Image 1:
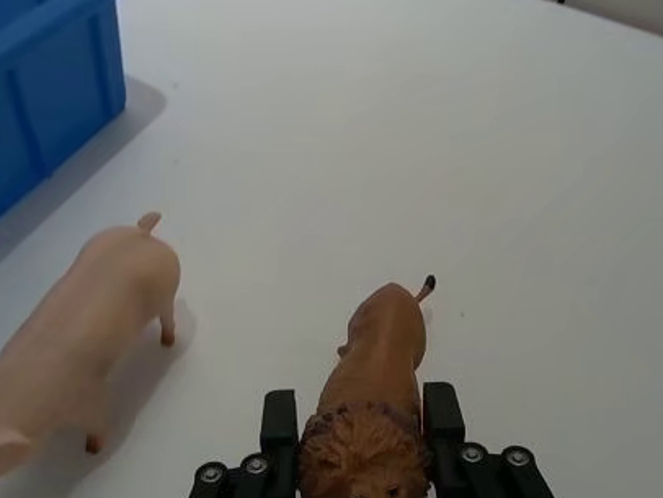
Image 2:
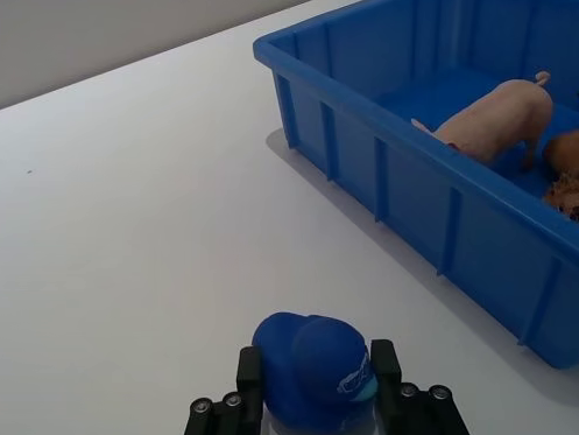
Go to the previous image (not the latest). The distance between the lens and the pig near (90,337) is 0.179 metres.
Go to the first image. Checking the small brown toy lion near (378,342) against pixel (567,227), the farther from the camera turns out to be pixel (567,227).
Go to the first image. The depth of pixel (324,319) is 0.245 metres.
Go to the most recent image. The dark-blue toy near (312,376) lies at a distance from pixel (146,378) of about 0.088 metres.
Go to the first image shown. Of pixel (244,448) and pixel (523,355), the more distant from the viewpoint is pixel (523,355).
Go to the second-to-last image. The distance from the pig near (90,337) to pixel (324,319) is 0.092 metres.
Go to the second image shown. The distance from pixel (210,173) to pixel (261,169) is 0.036 metres.
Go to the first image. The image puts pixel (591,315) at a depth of 0.261 metres.
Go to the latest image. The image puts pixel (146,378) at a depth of 0.206 metres.
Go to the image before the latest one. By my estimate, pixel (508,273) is 0.272 metres from the camera.
